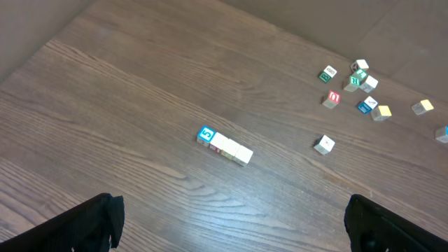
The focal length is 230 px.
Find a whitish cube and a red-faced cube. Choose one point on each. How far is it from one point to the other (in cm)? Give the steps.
Whitish cube: pixel (324, 145), depth ≈ 52.7 cm
Red-faced cube: pixel (330, 102), depth ≈ 59.3 cm
Difference across the image ≈ 11.7 cm
Depth difference = 59.3 − 52.7 = 6.6 cm
Distance = √(difference across the image² + depth difference²) = √(11.7² + 6.6²) = 13.4 cm
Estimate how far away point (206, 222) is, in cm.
44.4
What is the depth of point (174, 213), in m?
0.442
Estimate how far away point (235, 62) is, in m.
0.620
